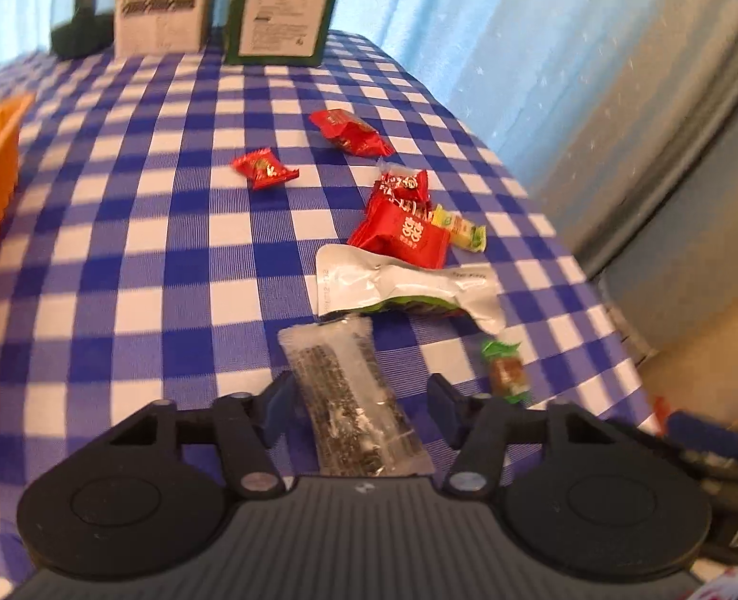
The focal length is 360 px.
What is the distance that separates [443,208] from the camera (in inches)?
10.93

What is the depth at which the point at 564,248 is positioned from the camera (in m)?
0.306

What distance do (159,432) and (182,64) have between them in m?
0.451

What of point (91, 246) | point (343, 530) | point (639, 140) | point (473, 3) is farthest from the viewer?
point (639, 140)

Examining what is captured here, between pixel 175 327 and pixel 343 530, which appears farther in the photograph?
pixel 175 327

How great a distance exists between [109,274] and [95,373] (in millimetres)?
62

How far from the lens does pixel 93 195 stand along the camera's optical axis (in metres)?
0.192

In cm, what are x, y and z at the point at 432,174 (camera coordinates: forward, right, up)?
(30.8, 5.8, 11.4)

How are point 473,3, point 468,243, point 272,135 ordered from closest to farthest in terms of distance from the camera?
1. point 468,243
2. point 272,135
3. point 473,3

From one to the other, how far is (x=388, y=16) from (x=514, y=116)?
38.9 cm

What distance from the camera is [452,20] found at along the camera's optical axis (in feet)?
1.866

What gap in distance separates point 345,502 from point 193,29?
54.0 cm

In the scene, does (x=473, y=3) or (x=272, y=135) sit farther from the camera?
(x=473, y=3)

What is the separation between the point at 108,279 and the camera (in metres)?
0.166

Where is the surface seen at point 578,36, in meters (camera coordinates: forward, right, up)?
(0.551, 0.497, 0.614)

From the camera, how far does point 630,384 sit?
0.232 m

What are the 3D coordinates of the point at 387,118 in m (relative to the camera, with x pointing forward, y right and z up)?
(0.344, 0.020, 0.193)

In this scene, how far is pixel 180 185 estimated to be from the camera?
220mm

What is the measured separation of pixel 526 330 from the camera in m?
0.232

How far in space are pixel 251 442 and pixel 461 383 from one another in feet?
0.476

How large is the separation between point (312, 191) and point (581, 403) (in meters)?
0.246

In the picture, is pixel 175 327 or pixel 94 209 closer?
pixel 175 327

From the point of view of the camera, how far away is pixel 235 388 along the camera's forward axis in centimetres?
15.9
